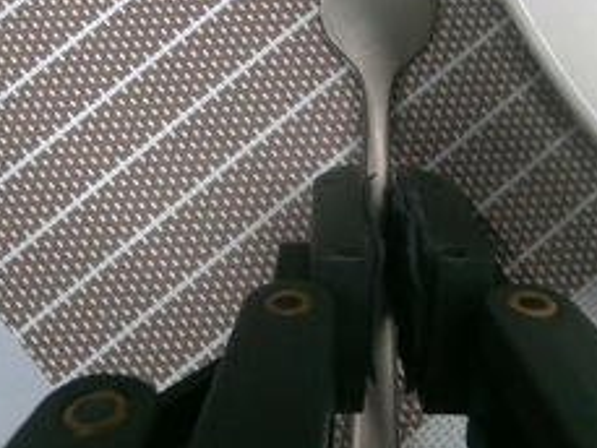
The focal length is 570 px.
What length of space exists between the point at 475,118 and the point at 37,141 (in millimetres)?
86

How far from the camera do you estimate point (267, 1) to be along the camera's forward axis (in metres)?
0.111

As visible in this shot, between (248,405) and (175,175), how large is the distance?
66 mm

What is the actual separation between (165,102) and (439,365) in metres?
0.072

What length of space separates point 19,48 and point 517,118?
99mm

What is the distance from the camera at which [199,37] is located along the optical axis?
0.366ft

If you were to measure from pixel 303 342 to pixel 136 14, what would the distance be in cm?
8.0

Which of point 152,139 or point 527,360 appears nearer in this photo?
point 527,360

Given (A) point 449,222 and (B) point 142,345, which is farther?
(B) point 142,345

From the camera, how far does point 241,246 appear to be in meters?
0.112

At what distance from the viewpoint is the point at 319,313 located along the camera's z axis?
0.221 feet

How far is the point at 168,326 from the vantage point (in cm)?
11.2

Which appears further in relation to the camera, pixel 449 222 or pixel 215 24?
pixel 215 24

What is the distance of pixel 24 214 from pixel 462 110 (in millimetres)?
88

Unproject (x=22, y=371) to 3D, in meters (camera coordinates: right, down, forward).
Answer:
(-0.053, 0.028, 0.113)

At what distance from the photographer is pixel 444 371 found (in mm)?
76

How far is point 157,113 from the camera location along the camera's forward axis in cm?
11.2

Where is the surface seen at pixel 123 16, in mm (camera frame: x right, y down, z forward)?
(-34, -41, 112)

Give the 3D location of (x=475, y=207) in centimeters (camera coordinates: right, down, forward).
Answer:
(3.5, -0.3, 11.0)

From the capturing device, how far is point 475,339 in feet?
0.236

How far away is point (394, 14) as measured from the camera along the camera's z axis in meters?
0.093
